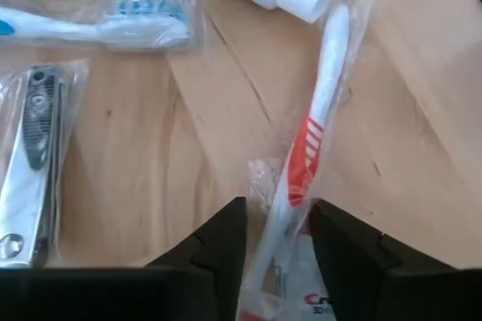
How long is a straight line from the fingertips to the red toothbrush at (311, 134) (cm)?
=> approximately 3.3 cm
